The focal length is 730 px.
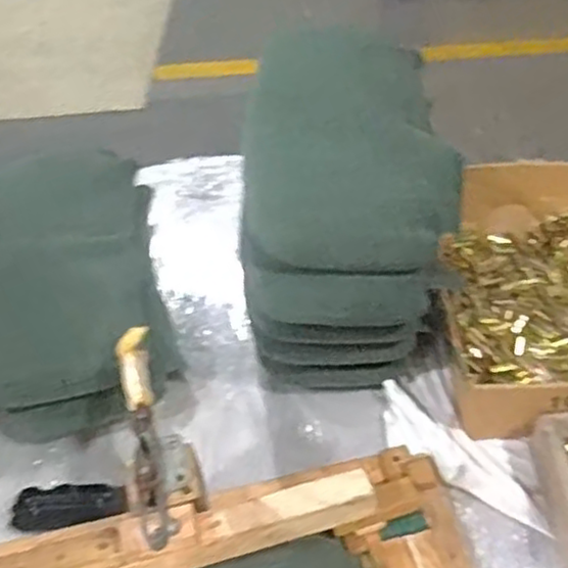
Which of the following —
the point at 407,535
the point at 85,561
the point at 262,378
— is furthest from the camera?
the point at 262,378

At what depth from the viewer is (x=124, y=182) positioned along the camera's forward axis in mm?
1091

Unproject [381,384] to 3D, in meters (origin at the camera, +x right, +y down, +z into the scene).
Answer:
(0.123, 0.127, 0.911)

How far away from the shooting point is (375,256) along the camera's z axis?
752 mm

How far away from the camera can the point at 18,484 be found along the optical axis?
2.900ft

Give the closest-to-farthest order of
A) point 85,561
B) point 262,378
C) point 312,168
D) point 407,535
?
1. point 85,561
2. point 407,535
3. point 312,168
4. point 262,378

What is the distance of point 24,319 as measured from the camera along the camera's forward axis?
37.02 inches

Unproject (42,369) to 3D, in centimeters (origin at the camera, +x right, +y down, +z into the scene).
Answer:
(-28.2, 10.0, 88.3)

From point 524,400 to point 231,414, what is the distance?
355 millimetres

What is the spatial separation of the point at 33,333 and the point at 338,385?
1.251ft

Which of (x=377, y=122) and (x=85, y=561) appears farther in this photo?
(x=377, y=122)

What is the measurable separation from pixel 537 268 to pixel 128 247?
0.578 m

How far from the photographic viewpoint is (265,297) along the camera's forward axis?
0.780 m

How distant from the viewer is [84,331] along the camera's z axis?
0.919m

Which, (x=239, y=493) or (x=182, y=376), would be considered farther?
(x=182, y=376)

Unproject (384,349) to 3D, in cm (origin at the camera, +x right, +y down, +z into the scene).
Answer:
(12.1, 7.9, 86.8)

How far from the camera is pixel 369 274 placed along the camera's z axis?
75.7 centimetres

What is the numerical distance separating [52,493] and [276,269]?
0.363 meters

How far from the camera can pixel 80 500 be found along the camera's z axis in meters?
0.858

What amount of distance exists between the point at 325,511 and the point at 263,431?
22.9 centimetres

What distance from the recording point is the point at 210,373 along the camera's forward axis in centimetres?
98.4

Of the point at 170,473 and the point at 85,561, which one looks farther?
the point at 170,473

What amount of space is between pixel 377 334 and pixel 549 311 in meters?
0.298
